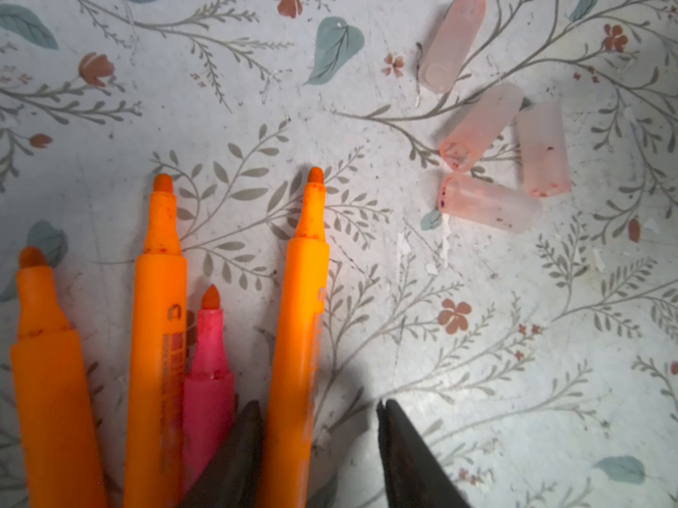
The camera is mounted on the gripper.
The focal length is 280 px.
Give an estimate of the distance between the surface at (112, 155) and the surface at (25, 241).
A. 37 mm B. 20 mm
A.
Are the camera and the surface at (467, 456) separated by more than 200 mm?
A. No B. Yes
A.
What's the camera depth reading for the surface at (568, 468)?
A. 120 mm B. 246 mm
A.
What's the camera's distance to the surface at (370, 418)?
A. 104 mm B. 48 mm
A.
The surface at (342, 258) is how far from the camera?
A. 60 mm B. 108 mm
B.
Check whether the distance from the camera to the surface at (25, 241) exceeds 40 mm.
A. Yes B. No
A.
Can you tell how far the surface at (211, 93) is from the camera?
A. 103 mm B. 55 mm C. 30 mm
A.
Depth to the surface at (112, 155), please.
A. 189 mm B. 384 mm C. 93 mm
C.
